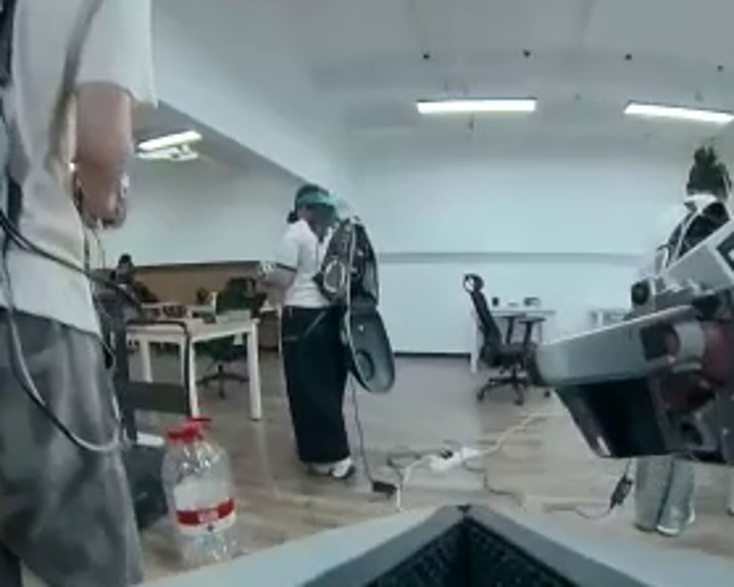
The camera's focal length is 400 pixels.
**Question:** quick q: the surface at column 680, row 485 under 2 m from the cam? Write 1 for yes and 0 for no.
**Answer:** 1

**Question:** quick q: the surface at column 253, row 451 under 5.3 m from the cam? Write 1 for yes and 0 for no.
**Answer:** 1

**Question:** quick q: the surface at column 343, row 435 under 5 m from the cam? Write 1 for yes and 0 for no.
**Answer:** 1

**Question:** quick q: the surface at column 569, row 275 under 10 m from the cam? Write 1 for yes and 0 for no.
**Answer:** 1

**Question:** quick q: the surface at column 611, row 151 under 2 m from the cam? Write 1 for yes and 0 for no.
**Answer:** 0

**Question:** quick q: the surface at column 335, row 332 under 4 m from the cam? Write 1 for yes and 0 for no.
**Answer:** 1

